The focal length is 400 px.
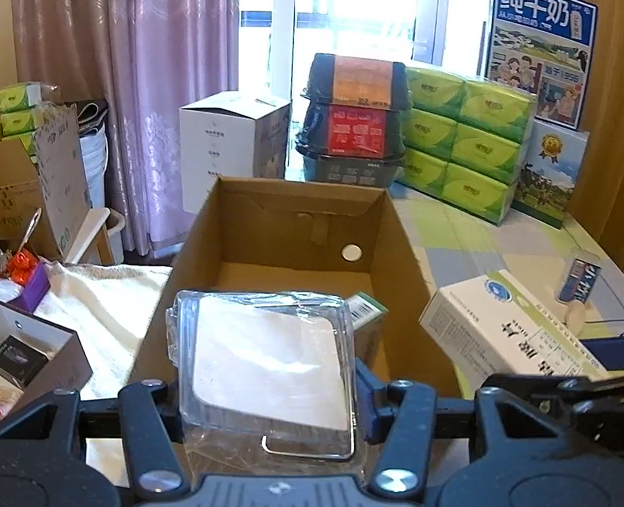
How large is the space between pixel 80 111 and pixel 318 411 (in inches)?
60.38

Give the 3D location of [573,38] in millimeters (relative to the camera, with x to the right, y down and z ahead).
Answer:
(531, -430, 596)

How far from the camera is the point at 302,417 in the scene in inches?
4.32

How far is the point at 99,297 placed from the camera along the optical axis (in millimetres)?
854

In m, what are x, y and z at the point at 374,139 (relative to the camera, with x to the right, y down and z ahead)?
(0.113, -0.203, 0.697)

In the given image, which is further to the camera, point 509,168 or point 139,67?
point 139,67

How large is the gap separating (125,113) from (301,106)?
3.561ft

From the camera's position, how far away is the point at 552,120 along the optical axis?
704 mm

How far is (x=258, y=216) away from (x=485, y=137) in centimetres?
45.6

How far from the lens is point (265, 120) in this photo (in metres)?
0.565

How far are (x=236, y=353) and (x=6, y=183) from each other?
1.097 metres

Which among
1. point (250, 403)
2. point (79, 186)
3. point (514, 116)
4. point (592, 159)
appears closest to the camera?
point (250, 403)

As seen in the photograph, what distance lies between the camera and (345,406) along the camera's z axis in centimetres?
11.6

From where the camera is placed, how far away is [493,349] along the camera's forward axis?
169 millimetres

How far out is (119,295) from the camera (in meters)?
0.868

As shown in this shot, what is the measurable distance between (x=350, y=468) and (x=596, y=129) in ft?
3.536

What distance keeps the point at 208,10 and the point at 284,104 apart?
1064 millimetres

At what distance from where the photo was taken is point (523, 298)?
0.692 feet

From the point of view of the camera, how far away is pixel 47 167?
36.82 inches

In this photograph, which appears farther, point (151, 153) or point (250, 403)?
point (151, 153)

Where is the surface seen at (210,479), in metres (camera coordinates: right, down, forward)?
(-0.016, 0.037, 0.058)

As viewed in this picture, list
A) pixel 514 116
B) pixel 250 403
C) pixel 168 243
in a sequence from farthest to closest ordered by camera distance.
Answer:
1. pixel 168 243
2. pixel 514 116
3. pixel 250 403

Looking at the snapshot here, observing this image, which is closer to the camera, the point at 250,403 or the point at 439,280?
the point at 250,403
